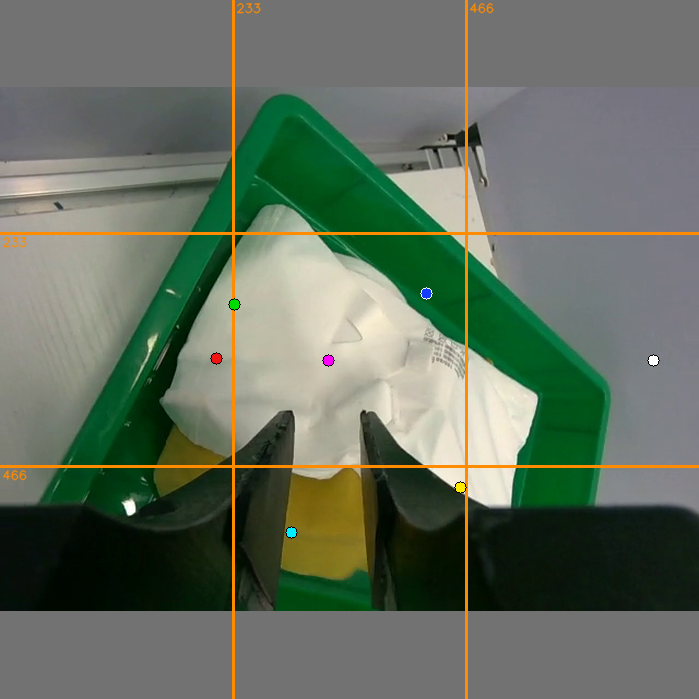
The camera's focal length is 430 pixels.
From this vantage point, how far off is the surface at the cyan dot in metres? 0.212 metres
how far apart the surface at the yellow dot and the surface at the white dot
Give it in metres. 0.236 metres
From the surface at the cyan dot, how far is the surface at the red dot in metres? 0.095 metres
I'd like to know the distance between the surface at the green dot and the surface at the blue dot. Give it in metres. 0.164 metres
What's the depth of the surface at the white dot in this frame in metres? 0.364 metres
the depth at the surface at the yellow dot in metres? 0.253 metres
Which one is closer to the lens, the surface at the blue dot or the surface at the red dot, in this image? The surface at the red dot
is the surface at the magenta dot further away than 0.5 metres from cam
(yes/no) No
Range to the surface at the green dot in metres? 0.210 metres
